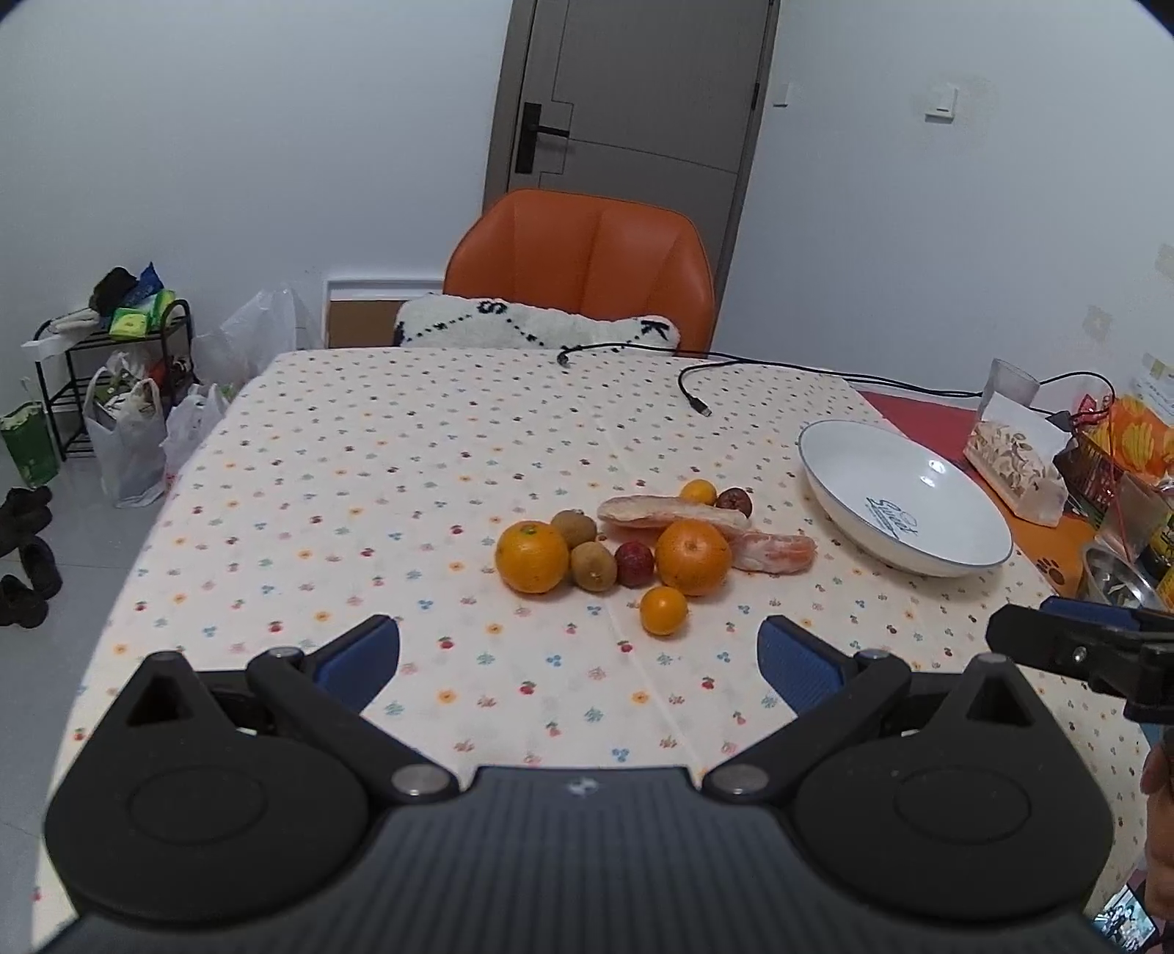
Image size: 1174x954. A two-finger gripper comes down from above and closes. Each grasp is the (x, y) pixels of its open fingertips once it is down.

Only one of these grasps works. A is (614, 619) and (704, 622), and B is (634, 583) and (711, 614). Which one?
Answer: A

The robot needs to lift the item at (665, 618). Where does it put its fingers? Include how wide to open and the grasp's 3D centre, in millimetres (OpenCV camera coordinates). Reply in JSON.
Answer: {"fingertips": [[595, 617], [721, 622]], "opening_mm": 71, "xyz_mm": [42, 69, 283]}

